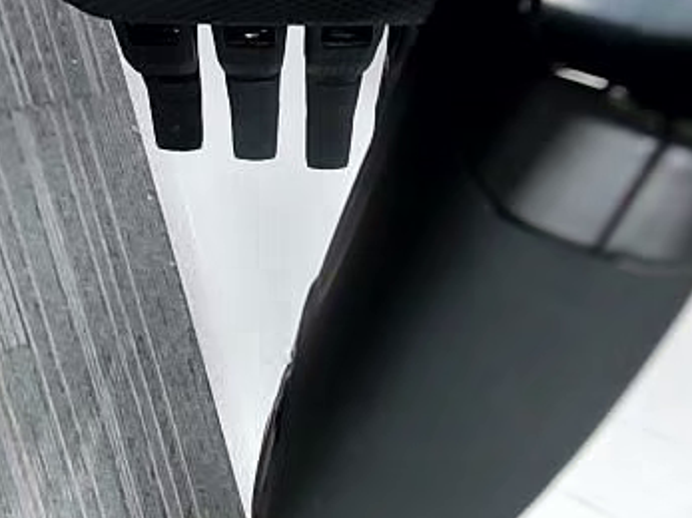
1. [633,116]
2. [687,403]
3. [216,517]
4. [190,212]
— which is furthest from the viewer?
[216,517]

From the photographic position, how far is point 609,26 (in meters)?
0.045

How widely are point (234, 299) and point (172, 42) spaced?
37.2cm

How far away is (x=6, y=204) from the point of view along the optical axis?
51.4 cm

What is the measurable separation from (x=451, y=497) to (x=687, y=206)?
0.127ft

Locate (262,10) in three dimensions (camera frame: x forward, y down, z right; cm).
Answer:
(6.9, -3.0, -1.0)

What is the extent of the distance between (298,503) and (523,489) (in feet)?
0.080

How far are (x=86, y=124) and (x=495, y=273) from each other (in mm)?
576

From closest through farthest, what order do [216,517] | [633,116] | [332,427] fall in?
[633,116]
[332,427]
[216,517]

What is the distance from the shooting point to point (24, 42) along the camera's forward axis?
50.9 centimetres

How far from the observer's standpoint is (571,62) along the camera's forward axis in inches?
1.84

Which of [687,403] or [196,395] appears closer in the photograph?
[687,403]

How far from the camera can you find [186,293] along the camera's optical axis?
599 millimetres

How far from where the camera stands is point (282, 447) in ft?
0.224

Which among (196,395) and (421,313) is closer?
(421,313)

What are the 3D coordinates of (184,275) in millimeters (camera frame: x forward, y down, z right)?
(584, 16, -162)

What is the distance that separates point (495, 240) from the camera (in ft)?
0.148

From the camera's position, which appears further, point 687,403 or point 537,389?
point 687,403

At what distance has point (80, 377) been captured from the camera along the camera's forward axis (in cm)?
56.0

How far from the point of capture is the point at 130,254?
57.3 centimetres

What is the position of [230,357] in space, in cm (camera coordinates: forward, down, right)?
(53.6, 8.7, -10.5)

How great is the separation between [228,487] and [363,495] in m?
0.629

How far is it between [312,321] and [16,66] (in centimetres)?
56.9
